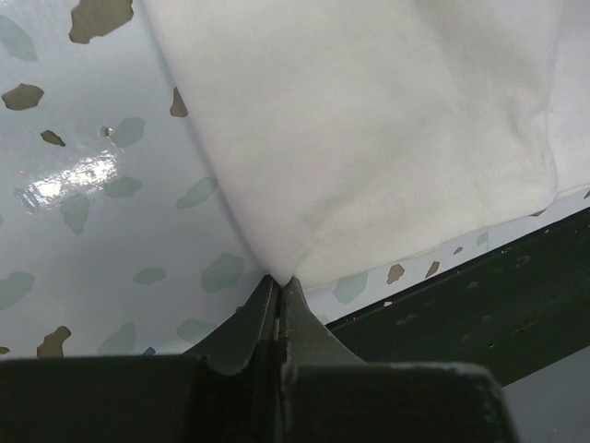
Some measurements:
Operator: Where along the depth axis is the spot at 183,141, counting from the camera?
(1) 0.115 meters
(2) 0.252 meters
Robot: 1
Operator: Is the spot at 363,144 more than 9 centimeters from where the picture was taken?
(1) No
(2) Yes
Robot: 2
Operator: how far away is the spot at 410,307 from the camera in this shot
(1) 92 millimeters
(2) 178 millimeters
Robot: 2
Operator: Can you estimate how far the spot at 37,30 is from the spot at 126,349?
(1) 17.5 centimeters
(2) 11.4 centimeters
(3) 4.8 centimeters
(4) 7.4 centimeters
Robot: 2
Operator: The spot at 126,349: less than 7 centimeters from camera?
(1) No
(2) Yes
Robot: 1
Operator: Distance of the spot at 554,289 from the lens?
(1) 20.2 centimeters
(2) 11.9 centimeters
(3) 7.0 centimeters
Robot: 1
